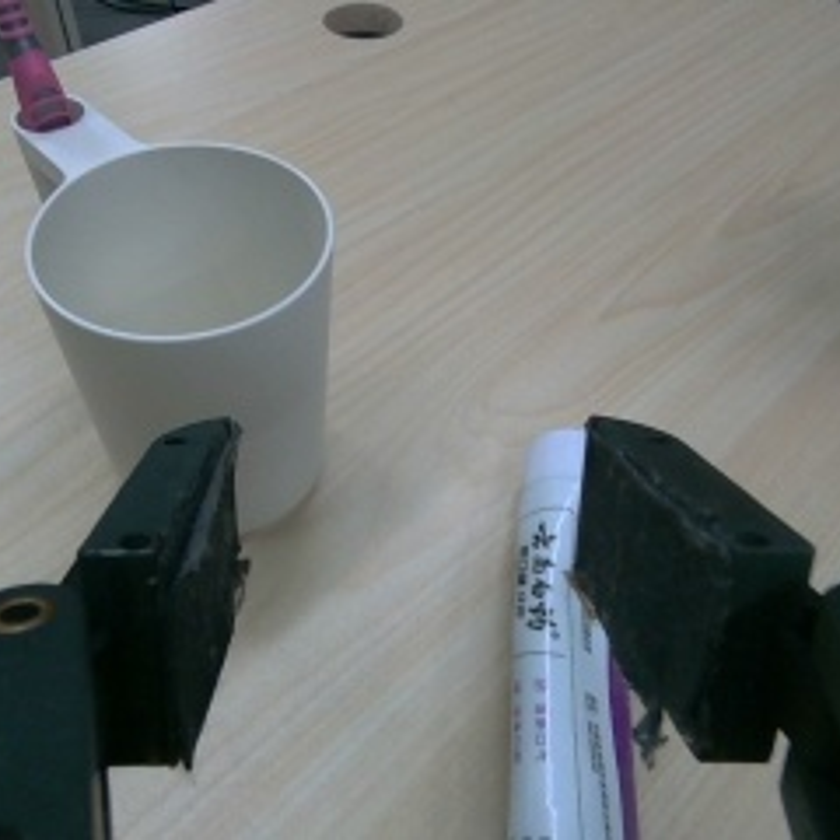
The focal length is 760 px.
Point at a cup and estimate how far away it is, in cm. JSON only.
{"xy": [183, 232], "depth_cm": 22.2}
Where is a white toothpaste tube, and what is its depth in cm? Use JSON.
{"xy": [568, 708], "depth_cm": 18.0}
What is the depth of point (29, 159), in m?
0.218
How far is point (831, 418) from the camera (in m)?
0.278
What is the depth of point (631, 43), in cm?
45.0
